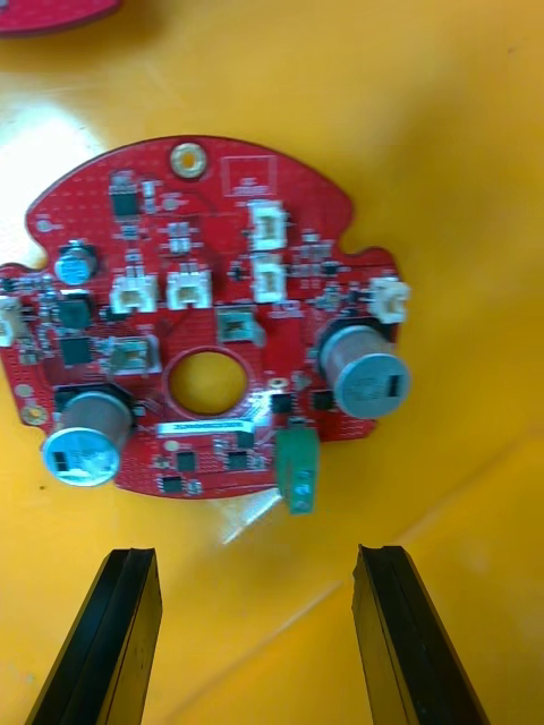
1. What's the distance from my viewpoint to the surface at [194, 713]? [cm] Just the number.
14.9
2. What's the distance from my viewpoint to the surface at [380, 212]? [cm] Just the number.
10.5
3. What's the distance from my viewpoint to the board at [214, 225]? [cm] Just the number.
8.9
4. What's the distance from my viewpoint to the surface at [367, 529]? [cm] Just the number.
13.4
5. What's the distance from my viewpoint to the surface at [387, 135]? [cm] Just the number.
10.0
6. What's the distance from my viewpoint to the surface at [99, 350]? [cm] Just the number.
9.9
